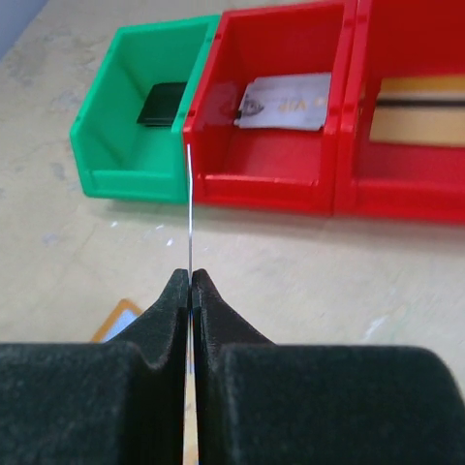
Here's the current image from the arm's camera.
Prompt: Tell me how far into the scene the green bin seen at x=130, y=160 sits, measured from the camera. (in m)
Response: Approx. 0.424 m

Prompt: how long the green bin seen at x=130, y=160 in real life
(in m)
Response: Approx. 0.185 m

